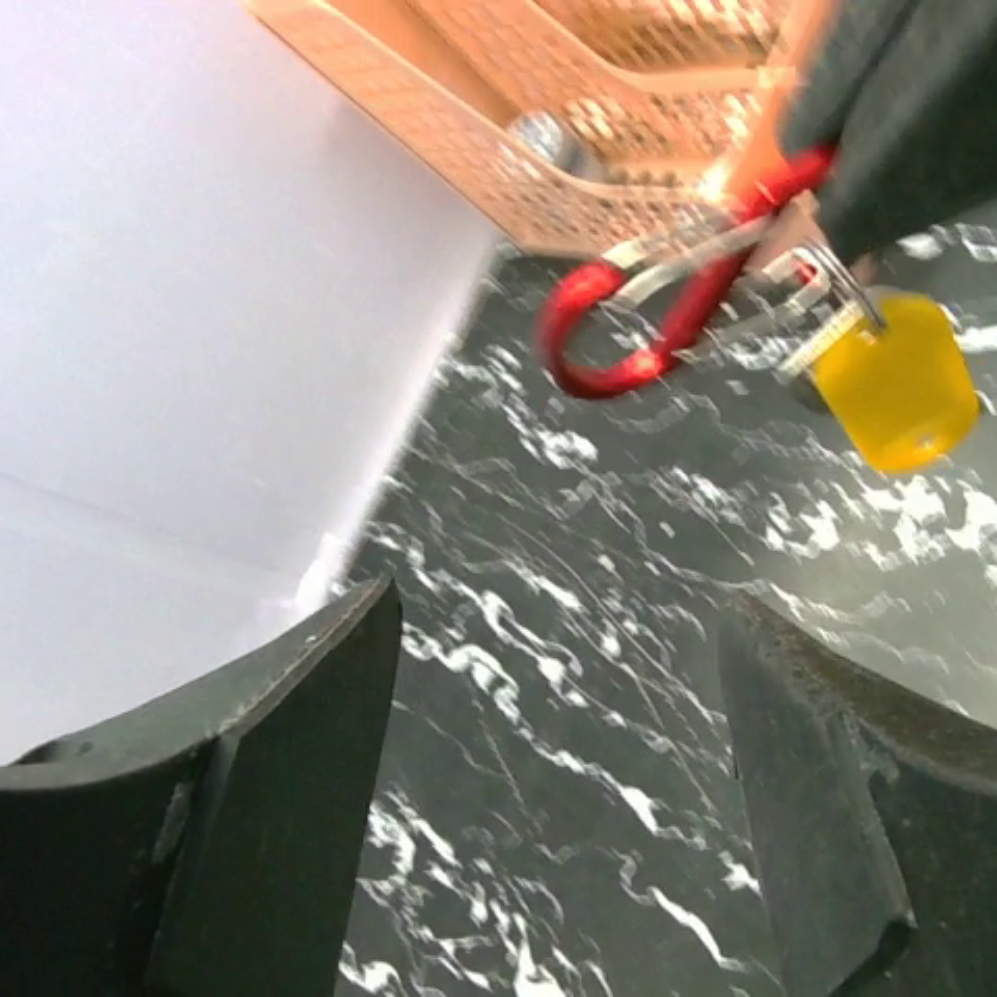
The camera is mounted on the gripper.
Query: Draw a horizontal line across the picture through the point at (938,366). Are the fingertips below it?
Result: yes
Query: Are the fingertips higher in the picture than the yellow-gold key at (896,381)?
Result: no
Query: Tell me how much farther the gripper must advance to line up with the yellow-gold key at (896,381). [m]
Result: 0.015
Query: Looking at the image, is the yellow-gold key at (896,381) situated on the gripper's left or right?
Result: right
